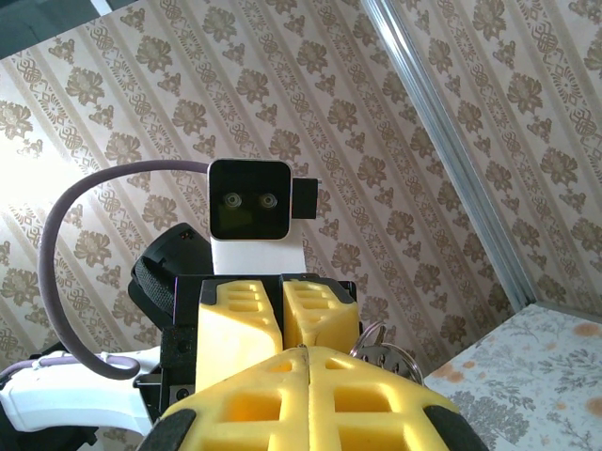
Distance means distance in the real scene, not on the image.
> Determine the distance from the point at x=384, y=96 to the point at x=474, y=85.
188 mm
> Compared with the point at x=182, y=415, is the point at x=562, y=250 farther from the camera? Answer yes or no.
yes
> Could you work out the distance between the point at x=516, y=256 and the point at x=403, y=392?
895 mm
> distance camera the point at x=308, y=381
72 mm
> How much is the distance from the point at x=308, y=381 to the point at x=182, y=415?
24 mm
